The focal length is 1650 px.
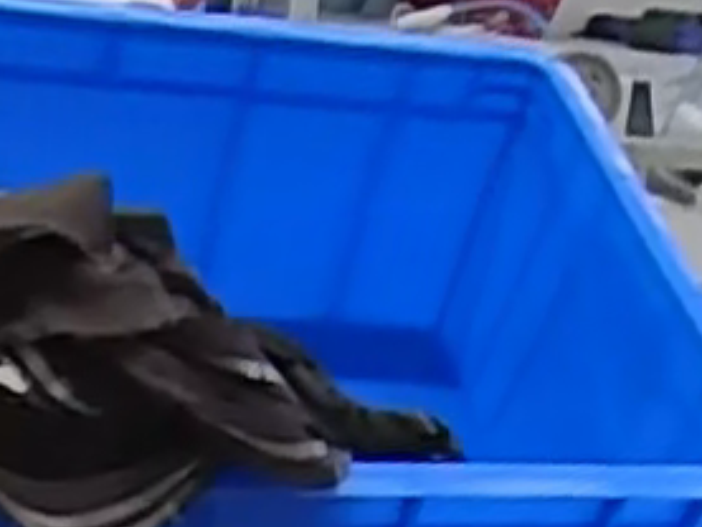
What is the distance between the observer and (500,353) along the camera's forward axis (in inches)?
39.64

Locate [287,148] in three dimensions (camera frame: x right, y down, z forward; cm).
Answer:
(-3.7, -6.6, 95.6)

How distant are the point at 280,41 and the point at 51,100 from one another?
0.131 m

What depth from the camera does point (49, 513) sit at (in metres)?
0.538

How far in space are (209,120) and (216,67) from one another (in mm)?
38

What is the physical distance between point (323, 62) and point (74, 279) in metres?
0.367

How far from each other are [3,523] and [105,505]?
7.0 centimetres

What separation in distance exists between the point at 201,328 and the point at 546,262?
428 mm

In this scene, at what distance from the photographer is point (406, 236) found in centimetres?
103.5

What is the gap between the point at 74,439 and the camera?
1.894 feet

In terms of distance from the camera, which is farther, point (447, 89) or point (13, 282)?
point (447, 89)

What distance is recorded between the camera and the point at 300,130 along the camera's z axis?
0.947 metres

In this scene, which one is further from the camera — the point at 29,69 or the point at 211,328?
the point at 29,69

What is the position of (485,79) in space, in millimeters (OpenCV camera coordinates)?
(74, -101, 934)

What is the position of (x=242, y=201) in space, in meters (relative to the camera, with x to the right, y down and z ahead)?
(-0.066, -0.037, 0.998)

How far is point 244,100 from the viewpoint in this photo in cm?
92.2

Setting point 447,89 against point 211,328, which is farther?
point 447,89

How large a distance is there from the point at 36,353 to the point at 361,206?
48.1cm

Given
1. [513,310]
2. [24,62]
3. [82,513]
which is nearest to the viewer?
[82,513]

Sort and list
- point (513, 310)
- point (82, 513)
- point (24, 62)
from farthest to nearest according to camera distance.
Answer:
point (513, 310)
point (24, 62)
point (82, 513)

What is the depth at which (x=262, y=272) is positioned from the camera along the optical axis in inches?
41.72

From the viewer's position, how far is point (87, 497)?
0.543 meters

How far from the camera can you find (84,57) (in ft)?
2.913
